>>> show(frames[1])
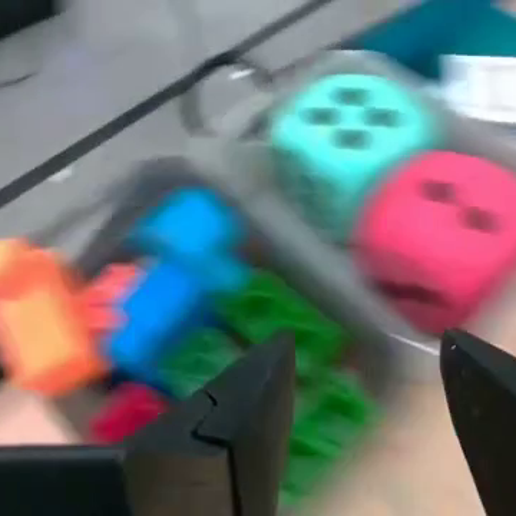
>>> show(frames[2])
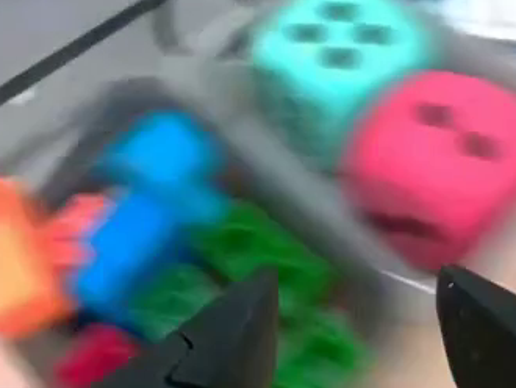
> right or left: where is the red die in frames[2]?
Right
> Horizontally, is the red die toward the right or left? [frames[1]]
Right
